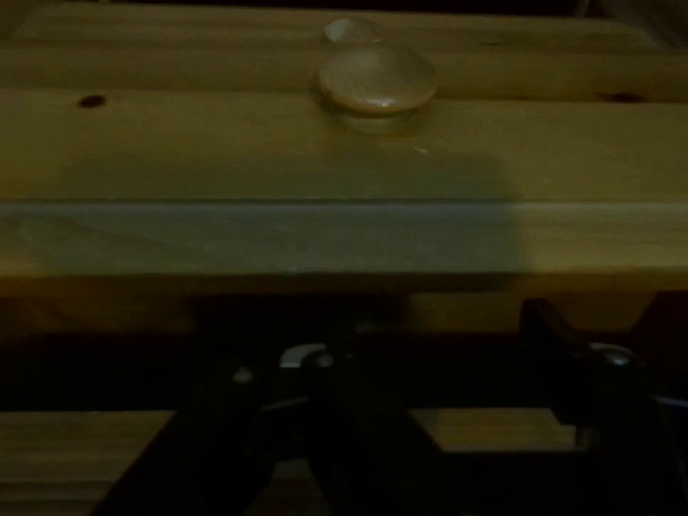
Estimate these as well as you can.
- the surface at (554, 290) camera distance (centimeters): 17.1
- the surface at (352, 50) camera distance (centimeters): 19.9
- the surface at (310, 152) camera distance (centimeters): 19.0
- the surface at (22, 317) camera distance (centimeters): 36.4
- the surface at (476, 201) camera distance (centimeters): 17.9
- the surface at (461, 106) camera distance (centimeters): 21.0
